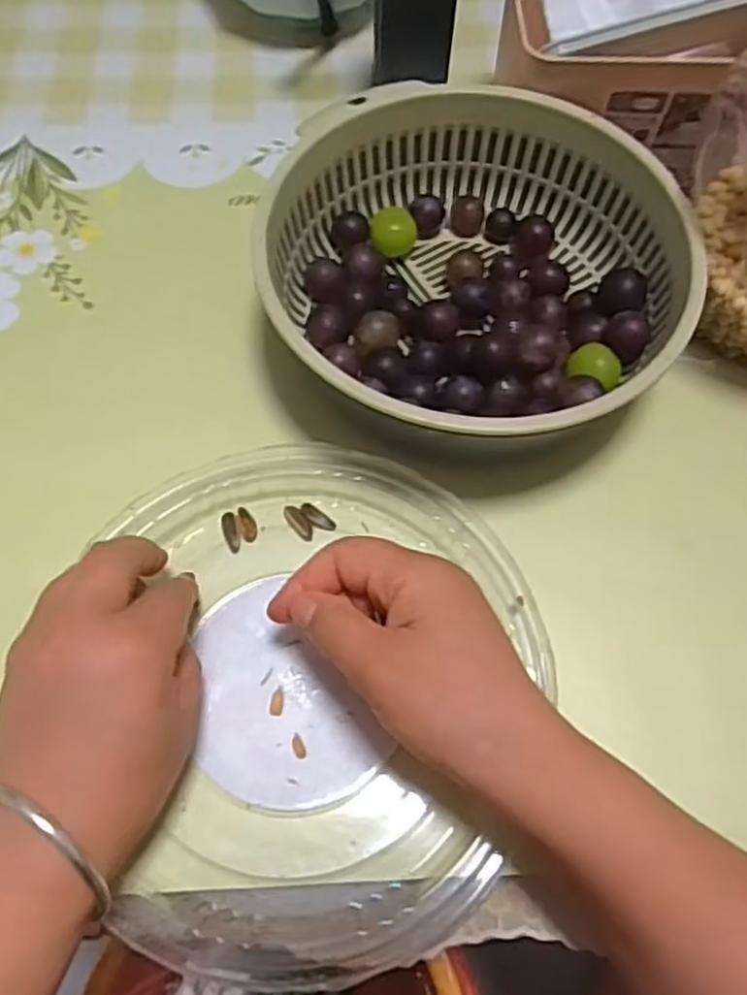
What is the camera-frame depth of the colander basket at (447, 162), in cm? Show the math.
Edges: (253, 262), (705, 262)
True size parallel to the image plane ~ 24.7 cm
Size in the image = 705 - 253 = 452 px
Focal length ~ 750 px
Depth = focal length * true size / size in the image = 750 * 24.7 / 452 = 41.0 cm
